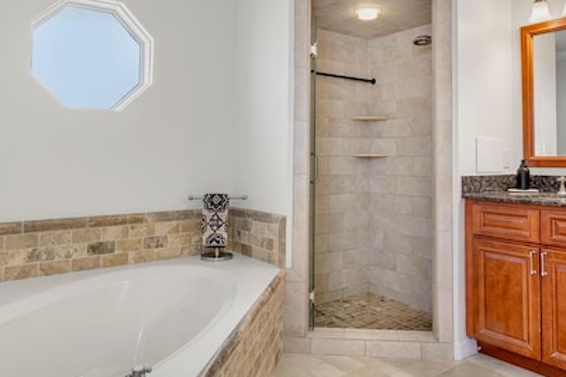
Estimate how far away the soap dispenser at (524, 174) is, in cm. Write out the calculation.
Edge pixels: (524, 159), (523, 190)
Physical span ~ 19.6 cm
Apparent span = sqrt((524 - 523)**2 + (190 - 159)**2) = 31 px
Focal length ~ 430 px
Depth = focal length * physical span / apparent span = 430 * 19.6 / 31 = 271.9 cm
